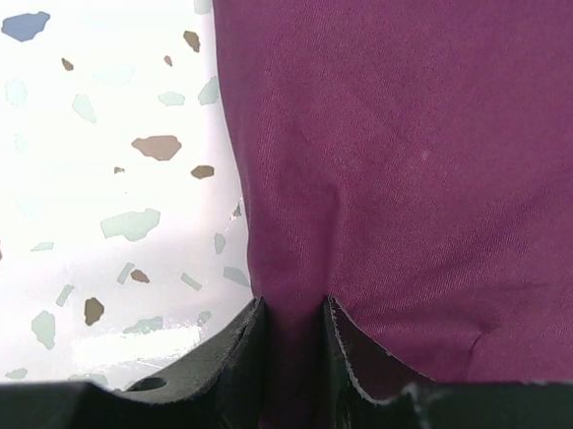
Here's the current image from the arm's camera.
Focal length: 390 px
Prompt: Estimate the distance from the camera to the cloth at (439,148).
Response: Roughly 16.3 centimeters

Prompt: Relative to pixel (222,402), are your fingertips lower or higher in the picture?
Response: Higher

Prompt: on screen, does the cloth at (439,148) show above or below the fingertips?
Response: Above

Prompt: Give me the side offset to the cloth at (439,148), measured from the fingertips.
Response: Right by 6.1 centimeters

